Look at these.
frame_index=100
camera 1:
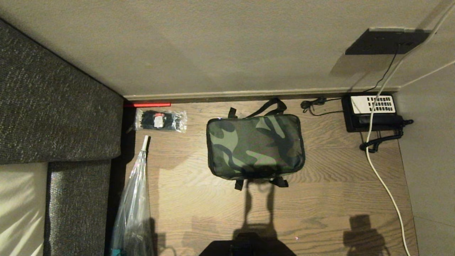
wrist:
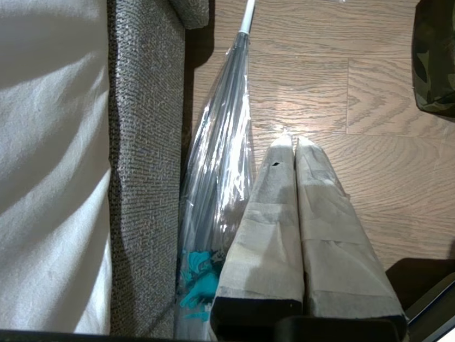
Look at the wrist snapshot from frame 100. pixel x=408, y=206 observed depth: 23 inches
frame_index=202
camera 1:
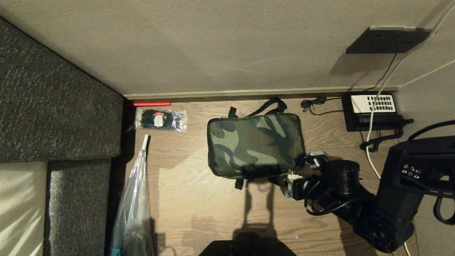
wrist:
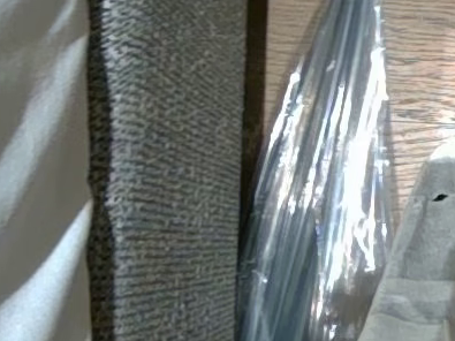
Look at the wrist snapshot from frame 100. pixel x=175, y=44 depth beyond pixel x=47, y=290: 9 inches
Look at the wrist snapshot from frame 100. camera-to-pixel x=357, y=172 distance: 24 inches
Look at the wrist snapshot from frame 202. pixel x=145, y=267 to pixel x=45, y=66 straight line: 4 inches
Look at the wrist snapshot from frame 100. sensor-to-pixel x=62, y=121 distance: 9 inches
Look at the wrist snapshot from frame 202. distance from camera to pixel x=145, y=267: 14 inches
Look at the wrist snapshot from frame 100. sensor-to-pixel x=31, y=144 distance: 8 inches
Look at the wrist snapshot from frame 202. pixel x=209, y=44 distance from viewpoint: 17 inches
